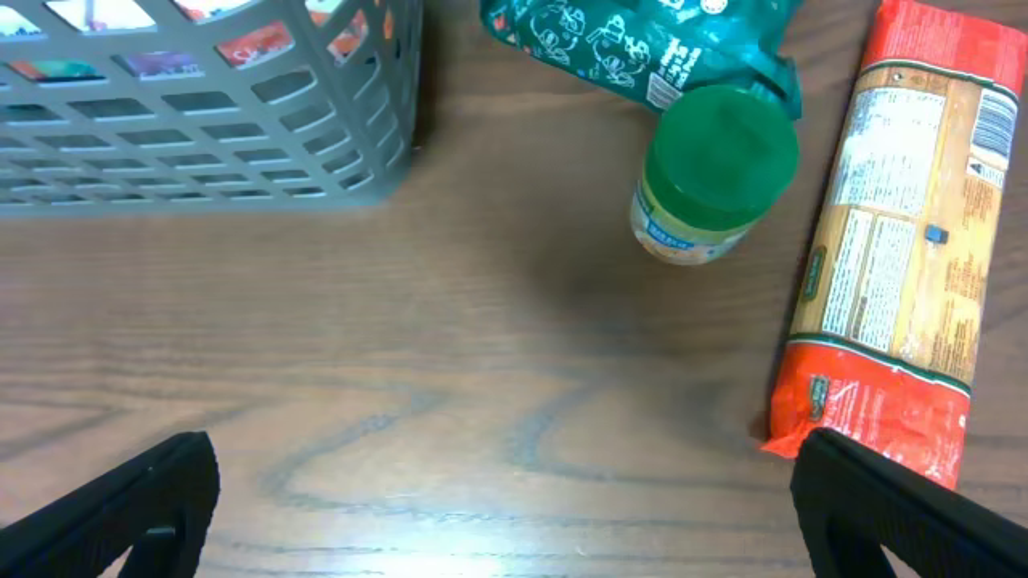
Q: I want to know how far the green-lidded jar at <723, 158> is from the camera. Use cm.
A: 23.7
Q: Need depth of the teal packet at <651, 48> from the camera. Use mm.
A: 282
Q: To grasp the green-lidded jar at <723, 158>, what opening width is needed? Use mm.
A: 60
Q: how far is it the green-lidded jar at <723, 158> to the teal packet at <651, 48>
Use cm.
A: 8.6
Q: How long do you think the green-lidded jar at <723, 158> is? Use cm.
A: 9.5
